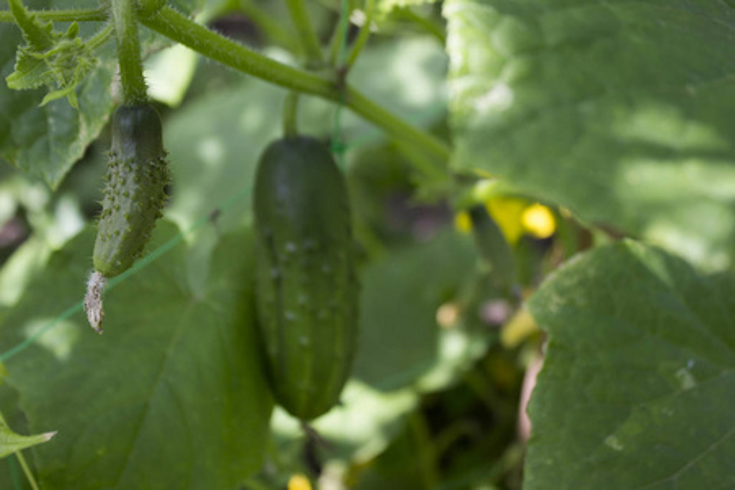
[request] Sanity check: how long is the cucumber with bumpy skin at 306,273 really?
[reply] 10.0 centimetres.
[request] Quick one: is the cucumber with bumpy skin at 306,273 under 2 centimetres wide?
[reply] No.
